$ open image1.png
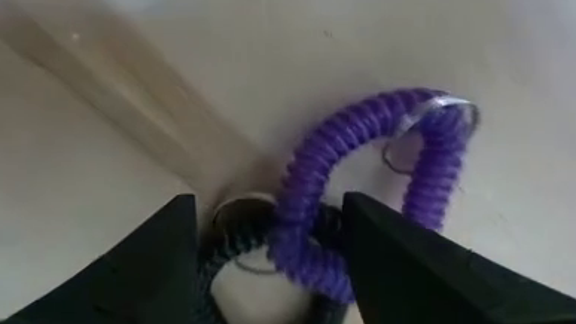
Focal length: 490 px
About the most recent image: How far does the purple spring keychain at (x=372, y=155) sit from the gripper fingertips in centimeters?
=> about 3.1 cm
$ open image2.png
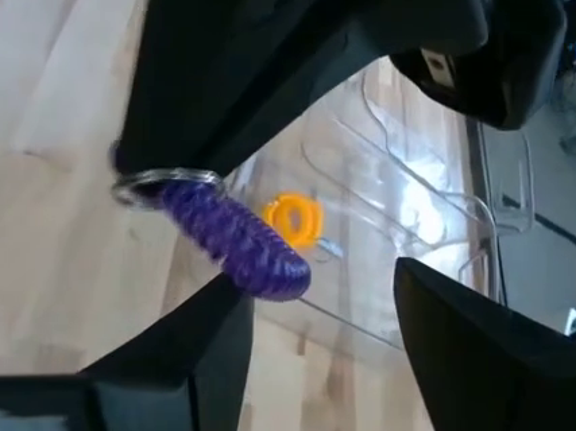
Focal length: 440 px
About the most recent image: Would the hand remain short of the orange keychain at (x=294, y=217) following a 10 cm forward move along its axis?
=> yes
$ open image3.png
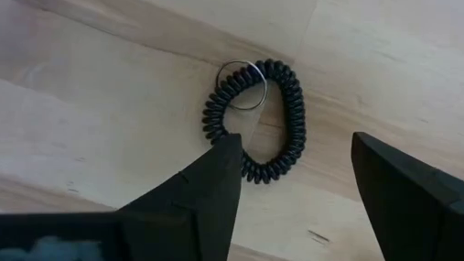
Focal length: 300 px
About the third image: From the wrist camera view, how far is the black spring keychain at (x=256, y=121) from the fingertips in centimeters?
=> about 4.1 cm
